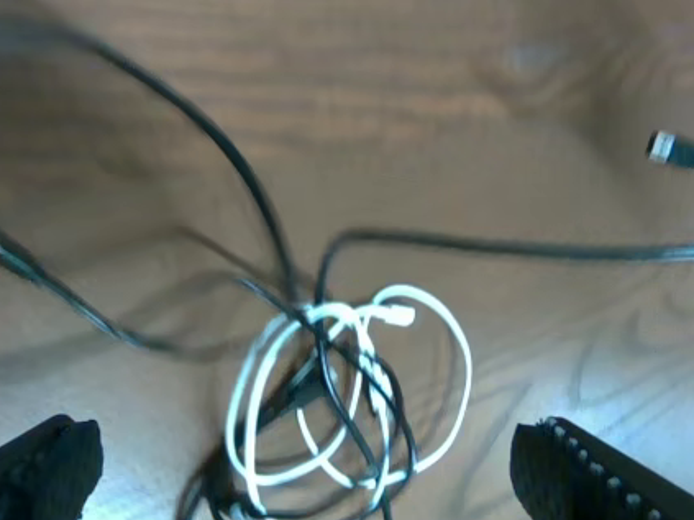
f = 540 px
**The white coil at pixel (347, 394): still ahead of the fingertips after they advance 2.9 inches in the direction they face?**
yes

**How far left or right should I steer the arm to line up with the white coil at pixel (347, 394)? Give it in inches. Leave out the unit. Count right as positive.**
+0.8

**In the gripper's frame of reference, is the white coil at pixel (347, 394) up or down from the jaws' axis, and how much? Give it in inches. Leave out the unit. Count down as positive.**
+4.6

